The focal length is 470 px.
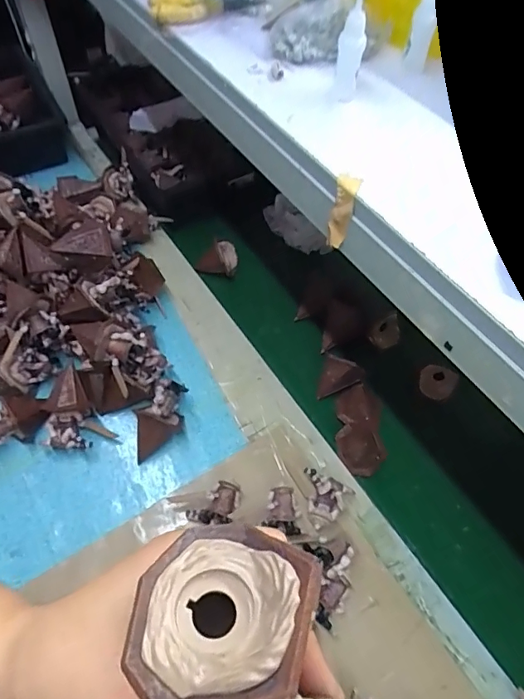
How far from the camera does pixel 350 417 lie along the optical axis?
2.091ft

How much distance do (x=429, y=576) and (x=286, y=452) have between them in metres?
0.215

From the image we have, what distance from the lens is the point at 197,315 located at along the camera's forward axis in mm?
737

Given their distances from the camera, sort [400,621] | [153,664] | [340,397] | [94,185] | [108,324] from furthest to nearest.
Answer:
[94,185] → [340,397] → [108,324] → [400,621] → [153,664]

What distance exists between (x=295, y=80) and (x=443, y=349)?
0.926ft

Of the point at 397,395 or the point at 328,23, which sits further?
the point at 397,395

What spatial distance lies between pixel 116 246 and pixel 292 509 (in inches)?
16.51

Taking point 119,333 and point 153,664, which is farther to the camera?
point 119,333

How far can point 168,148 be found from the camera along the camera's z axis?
0.941 meters

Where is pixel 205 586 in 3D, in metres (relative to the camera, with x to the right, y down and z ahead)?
(-0.021, 0.087, 0.177)

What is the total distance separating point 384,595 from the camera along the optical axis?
533 millimetres

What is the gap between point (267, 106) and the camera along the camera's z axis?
405 millimetres

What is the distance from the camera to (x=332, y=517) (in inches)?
21.90

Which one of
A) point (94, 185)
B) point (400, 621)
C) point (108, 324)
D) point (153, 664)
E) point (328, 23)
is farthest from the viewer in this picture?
point (94, 185)

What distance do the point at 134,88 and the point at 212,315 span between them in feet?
1.976

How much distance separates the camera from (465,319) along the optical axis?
0.308 meters

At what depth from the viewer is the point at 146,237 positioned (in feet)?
2.641

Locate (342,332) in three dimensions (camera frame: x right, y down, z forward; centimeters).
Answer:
(12.1, -2.6, 69.8)

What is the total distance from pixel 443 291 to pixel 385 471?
366 millimetres

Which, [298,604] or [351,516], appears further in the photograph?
[351,516]

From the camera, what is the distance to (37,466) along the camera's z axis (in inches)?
23.61

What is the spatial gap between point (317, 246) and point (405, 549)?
1.563ft

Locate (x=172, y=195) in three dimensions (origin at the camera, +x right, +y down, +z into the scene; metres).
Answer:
(-0.152, -0.262, 0.792)
